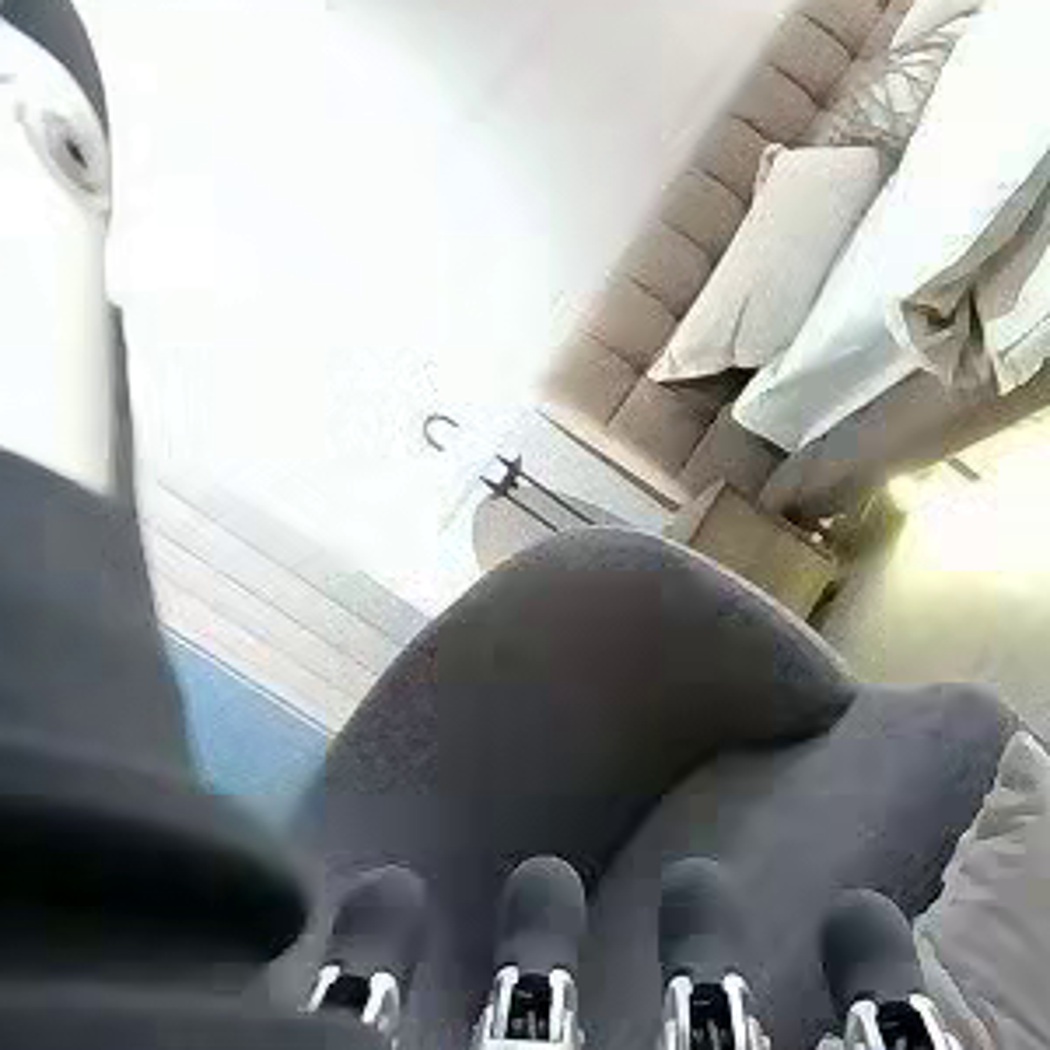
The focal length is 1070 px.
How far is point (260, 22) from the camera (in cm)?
253.1
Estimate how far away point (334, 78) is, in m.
2.573
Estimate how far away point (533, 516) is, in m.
2.649
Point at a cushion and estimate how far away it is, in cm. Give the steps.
Position in the image: (813, 194)
Endpoints: (715, 373), (835, 148)
Apparent size = √((835 - 715)² + (373 - 148)²) = 255 px
Real size ≈ 64.4 cm
Depth = focal length · real size / apparent size = 1070 · 64.4 / 255 = 270.2 cm
